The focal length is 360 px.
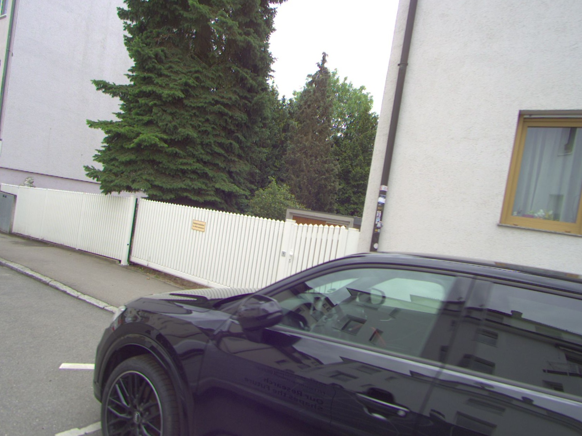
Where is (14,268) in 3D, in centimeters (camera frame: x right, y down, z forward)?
(-550, 97, 700)

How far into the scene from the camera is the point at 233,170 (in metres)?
9.97

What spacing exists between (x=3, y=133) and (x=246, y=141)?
9.06 meters

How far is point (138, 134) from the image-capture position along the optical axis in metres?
9.05

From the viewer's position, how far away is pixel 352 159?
93.0 ft

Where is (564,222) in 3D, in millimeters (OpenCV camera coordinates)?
(3200, 53, 4286)

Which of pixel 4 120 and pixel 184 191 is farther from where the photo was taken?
pixel 4 120

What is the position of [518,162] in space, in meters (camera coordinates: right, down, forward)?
(2.79, -0.65, 4.50)

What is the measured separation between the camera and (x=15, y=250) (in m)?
8.89

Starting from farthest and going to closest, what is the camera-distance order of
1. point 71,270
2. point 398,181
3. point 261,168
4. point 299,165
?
point 261,168, point 299,165, point 71,270, point 398,181

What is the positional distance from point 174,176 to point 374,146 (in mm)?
5836

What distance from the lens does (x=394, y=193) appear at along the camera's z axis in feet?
16.6

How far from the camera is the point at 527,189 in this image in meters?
4.52

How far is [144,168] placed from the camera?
29.2ft

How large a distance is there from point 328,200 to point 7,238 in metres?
13.6

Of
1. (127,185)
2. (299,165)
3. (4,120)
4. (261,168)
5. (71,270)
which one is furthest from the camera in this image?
(261,168)

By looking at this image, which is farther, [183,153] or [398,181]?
[183,153]

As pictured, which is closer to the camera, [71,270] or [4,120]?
[71,270]

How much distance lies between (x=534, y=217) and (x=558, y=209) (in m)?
0.27

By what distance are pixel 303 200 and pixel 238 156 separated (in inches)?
341

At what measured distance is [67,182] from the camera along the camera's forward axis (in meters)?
14.5

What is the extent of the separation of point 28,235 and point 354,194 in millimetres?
21851

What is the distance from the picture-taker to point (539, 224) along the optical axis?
14.3 ft
